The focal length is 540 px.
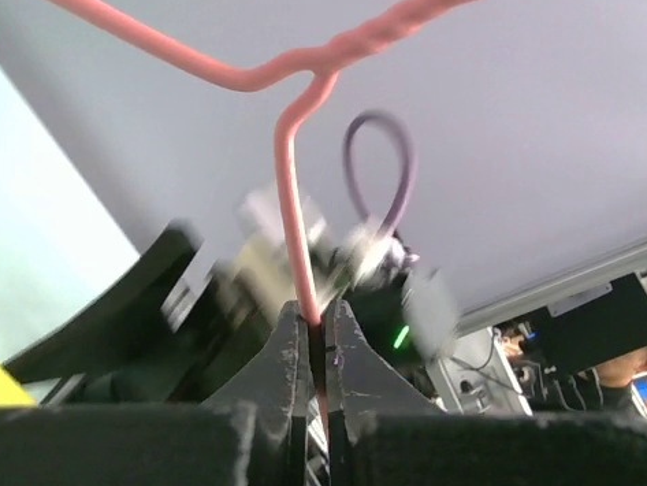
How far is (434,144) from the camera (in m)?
0.778

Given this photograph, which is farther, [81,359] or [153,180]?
[153,180]

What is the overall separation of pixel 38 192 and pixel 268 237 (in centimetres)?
60.7

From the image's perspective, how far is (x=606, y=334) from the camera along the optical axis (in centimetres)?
91.3

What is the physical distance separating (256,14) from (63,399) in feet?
1.844

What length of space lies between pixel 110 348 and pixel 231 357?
0.071 m

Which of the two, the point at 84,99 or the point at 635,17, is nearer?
the point at 635,17

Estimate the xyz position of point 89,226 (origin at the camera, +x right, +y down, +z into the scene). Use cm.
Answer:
(-35.4, -2.5, 80.7)

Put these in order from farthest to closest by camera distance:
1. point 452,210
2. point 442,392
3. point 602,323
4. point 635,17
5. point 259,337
point 442,392 > point 602,323 > point 452,210 > point 635,17 > point 259,337

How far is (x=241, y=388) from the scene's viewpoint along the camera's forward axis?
87 mm

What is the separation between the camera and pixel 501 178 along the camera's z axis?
78.3 cm

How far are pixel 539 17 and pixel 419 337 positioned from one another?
0.572 metres

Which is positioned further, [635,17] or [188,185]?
[188,185]

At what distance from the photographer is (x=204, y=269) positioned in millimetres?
931

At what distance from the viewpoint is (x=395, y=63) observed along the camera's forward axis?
2.437 feet

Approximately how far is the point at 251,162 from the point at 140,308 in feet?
1.866

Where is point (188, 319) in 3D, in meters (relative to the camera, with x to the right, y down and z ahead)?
(-0.078, 0.044, 0.307)

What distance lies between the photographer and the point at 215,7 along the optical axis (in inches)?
29.75

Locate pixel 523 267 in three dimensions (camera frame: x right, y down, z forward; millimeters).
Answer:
(313, 39, 834)

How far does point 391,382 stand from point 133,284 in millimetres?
235

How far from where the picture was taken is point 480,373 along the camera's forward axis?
3.328 ft

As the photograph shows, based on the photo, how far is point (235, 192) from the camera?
0.863 m

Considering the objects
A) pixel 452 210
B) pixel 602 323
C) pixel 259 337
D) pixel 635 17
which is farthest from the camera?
pixel 602 323
